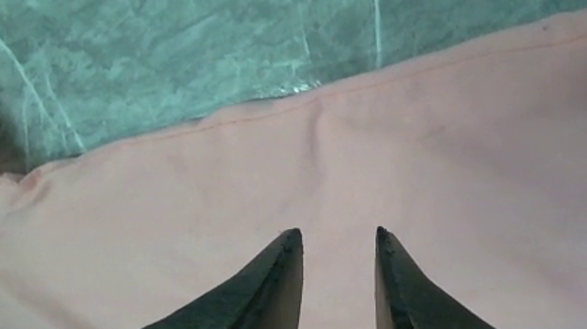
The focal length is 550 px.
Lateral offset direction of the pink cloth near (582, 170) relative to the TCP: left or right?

The pink cloth near (582, 170)? right.

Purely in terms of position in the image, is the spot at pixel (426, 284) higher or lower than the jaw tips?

The spot at pixel (426, 284) is lower in the image.

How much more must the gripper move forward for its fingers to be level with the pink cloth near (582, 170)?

0.073 metres along the approach axis.

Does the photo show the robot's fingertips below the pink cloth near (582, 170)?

Yes.

